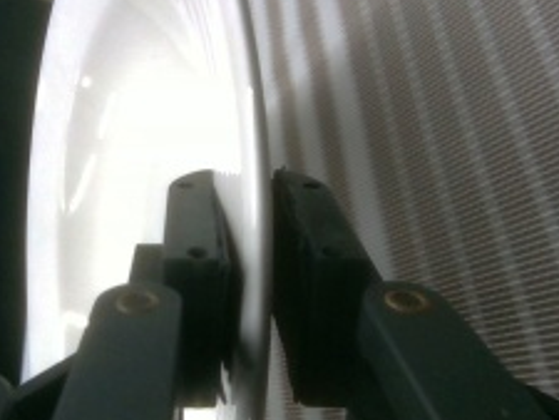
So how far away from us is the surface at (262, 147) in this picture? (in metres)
Maybe 0.079 metres.
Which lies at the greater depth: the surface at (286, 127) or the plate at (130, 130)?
I'd go with the surface at (286, 127).
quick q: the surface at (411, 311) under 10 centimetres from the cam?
yes
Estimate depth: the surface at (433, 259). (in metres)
Maybe 0.167 metres.
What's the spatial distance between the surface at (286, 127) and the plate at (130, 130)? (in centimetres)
I get 7.0 centimetres.
